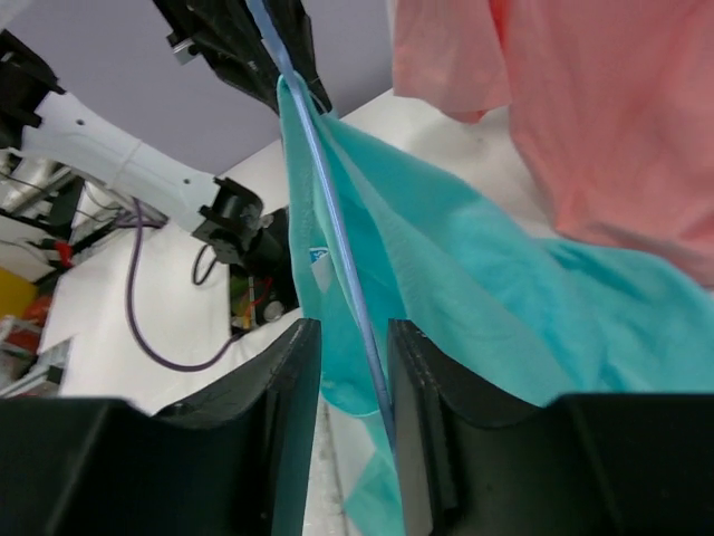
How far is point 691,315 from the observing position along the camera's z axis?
343 millimetres

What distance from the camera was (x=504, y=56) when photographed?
14.59 inches

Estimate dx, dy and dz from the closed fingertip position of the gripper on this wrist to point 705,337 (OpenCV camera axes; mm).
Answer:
(268, 34, 182)

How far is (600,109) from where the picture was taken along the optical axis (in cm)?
44.5

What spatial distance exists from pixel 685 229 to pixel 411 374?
0.389 meters

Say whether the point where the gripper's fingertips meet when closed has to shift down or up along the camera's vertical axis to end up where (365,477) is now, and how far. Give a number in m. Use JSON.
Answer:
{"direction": "down", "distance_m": 0.183}

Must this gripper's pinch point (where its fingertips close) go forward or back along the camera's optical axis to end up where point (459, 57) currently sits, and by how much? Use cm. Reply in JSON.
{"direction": "forward", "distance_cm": 20.7}

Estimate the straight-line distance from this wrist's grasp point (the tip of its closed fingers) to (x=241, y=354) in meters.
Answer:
0.474

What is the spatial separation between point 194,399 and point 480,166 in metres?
0.542

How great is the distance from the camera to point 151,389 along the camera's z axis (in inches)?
25.21

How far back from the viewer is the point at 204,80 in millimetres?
720

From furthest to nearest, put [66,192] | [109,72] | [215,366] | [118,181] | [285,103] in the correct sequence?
[66,192], [109,72], [215,366], [118,181], [285,103]

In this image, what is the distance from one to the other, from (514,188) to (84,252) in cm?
93.2

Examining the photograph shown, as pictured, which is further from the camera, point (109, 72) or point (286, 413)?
point (109, 72)

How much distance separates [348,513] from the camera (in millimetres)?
415

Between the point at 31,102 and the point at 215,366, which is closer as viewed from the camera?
the point at 31,102

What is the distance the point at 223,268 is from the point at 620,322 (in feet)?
1.811

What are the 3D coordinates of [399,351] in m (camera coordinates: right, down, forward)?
(0.012, 0.022, 0.112)

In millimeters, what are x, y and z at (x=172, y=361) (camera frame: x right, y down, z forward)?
(-268, 141, 648)

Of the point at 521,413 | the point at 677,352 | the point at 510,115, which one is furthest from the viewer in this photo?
the point at 510,115

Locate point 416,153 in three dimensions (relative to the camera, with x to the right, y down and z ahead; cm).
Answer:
(9.2, -16.2, 63.3)

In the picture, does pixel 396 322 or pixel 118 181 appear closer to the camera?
pixel 396 322

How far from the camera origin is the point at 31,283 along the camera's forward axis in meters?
2.684

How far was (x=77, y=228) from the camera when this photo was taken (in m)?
1.044

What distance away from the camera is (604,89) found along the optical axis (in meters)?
0.435

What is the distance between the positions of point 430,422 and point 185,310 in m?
0.686

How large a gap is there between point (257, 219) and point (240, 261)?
0.207 ft
